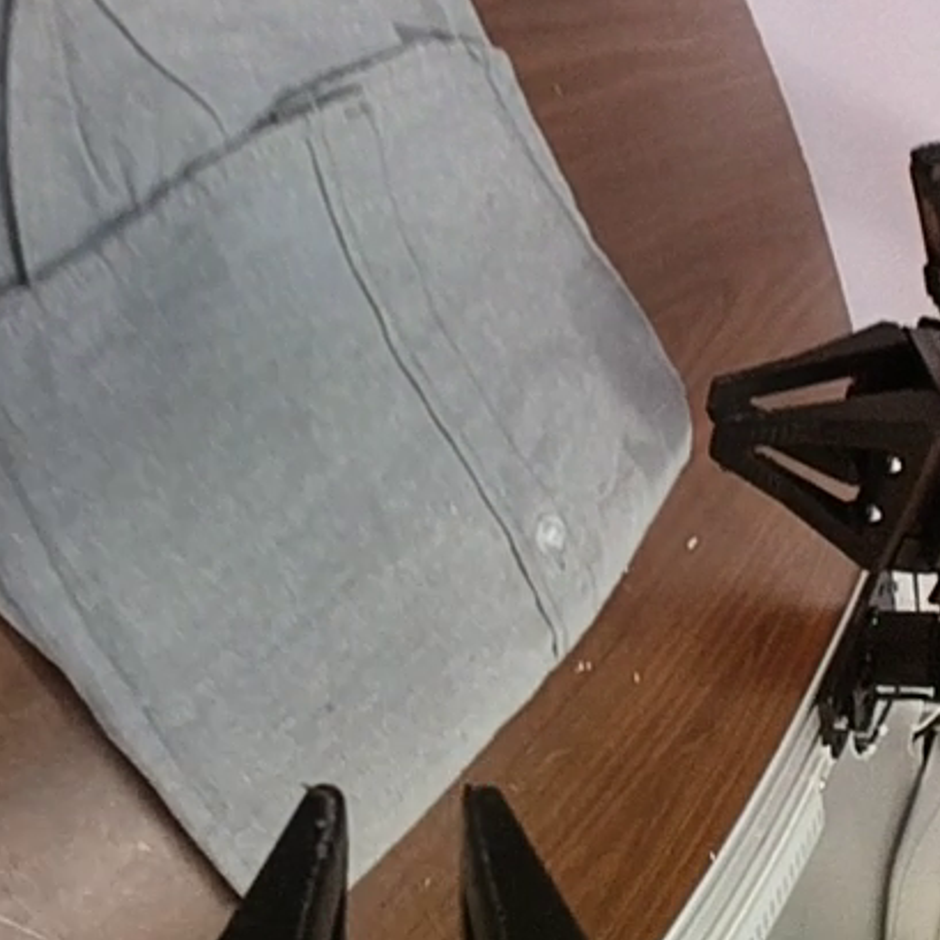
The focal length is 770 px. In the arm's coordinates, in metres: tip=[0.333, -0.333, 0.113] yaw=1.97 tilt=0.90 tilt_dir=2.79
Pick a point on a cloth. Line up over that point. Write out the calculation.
Cloth: at (293, 401)
Where the gripper would land: (154, 710)
Offset right in the image ≈ 0.032 m
Offset up in the image ≈ 0.073 m
Image right, in the arm's axes = (cos(yaw), sin(yaw)) = (cos(1.97), sin(1.97)) = (-0.389, 0.921)
Image up, in the arm's axes = (-sin(yaw), cos(yaw)) = (-0.921, -0.389)
Move = offset right × image right + offset up × image up = 0.032 × (-0.389, 0.921) + 0.073 × (-0.921, -0.389) = (-0.080, 0.001) m
Goal = tip + move = (0.333, -0.333) + (-0.080, 0.001) = (0.253, -0.332) m
Distance to move = √((-0.080)² + 0.001²) = 0.080 m
Lined up to begin with (within 0.02 m)? 0.080 ≥ 0.02, so no
